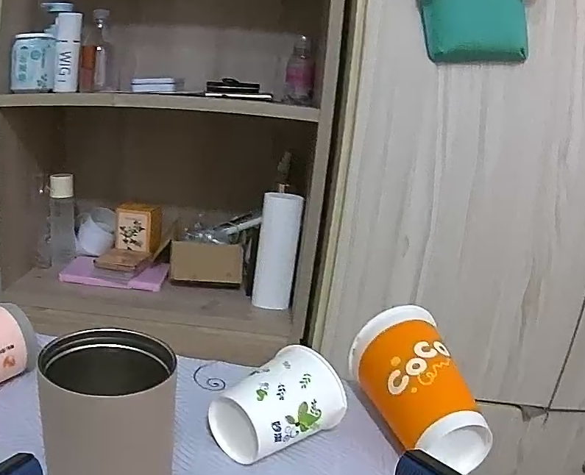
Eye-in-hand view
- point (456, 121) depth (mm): 659
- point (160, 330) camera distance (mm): 765
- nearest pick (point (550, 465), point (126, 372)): point (126, 372)
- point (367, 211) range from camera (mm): 687
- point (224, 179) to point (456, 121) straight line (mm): 487
